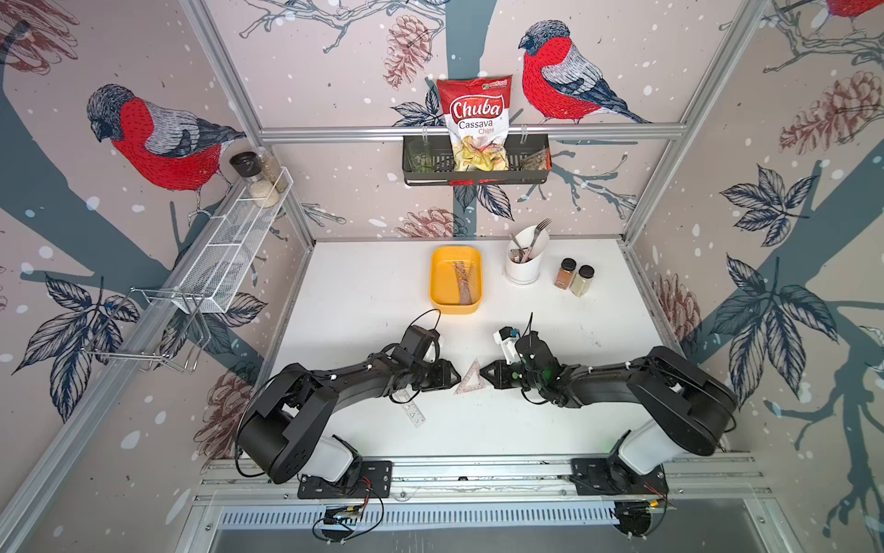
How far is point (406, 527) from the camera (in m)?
0.70
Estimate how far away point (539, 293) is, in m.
1.06
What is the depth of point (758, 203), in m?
0.74
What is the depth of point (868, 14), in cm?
54.5
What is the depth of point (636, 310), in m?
1.04
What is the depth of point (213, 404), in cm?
79.1
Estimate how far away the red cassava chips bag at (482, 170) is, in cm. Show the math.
Endpoints: (456, 171), (507, 169)
Actual span: about 13.8 cm
Span in pixels = sqrt((507 - 456)^2 + (171 - 169)^2) = 51 px
Focal length: about 330 px
Depth = focal length * actual span / span in pixels = 330 * 13.8 / 51 = 89.3 cm
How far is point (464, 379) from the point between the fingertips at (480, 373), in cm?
4.9
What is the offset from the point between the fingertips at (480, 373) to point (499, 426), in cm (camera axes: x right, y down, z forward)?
4.1, 11.2, -6.2
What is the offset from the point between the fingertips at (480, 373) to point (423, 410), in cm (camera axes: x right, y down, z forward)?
-14.9, 8.1, -4.4
